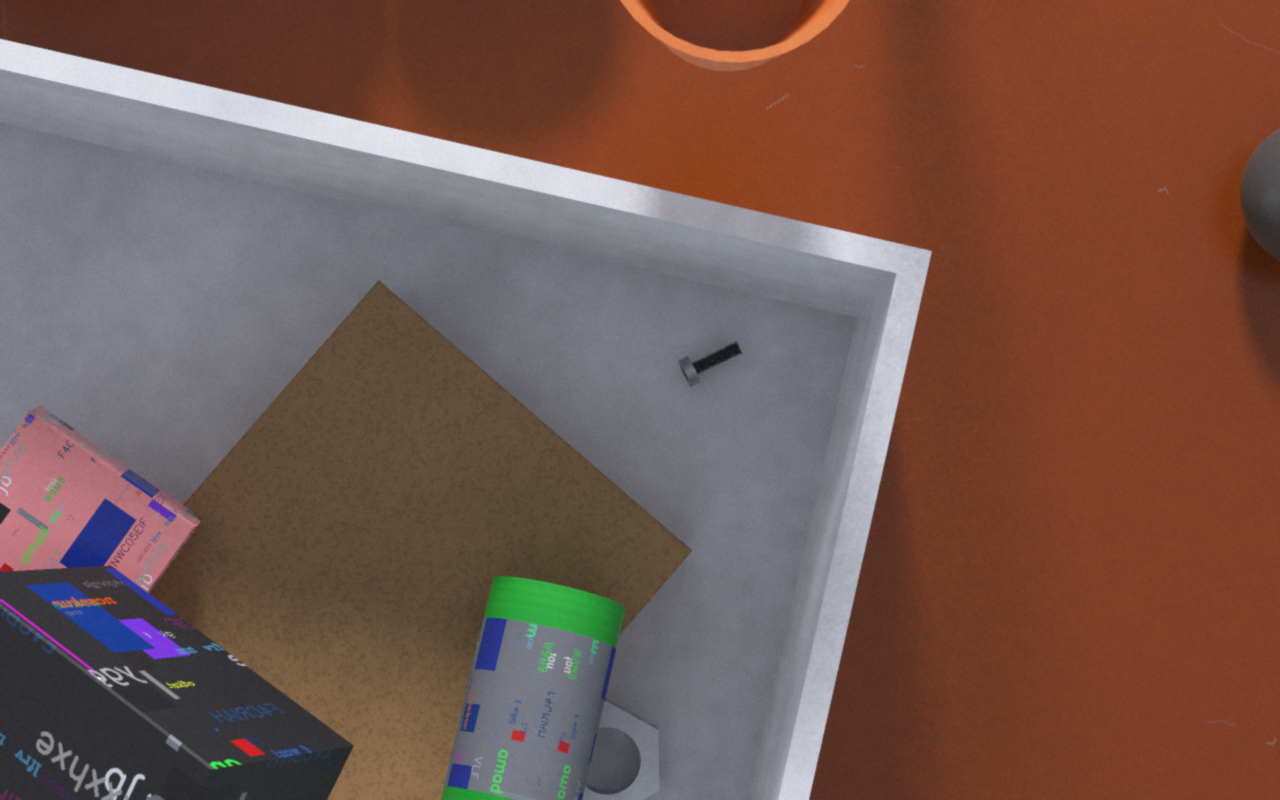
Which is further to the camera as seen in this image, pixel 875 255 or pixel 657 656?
pixel 657 656

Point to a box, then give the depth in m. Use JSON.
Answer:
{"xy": [396, 540], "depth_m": 1.016}

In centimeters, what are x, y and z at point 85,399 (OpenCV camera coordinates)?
(-21.2, 0.0, 106.3)

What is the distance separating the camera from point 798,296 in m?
1.037

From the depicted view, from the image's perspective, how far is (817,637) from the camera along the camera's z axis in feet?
2.924

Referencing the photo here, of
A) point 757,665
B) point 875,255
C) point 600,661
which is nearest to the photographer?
point 875,255

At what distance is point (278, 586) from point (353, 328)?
0.098 metres

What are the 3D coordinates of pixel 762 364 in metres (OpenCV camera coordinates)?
(0.047, -0.014, 1.064)

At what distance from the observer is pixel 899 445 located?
1.065 meters

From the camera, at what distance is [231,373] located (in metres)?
1.063

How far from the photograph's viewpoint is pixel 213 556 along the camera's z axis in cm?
101.5

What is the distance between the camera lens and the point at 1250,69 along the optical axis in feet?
3.520

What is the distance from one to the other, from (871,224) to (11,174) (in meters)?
0.331

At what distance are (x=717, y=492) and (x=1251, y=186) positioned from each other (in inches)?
9.06

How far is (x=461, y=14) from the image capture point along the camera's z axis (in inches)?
42.30

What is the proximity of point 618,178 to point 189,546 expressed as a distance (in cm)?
21.6

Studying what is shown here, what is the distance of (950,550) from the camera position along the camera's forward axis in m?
1.062

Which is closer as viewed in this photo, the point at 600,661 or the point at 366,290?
the point at 600,661
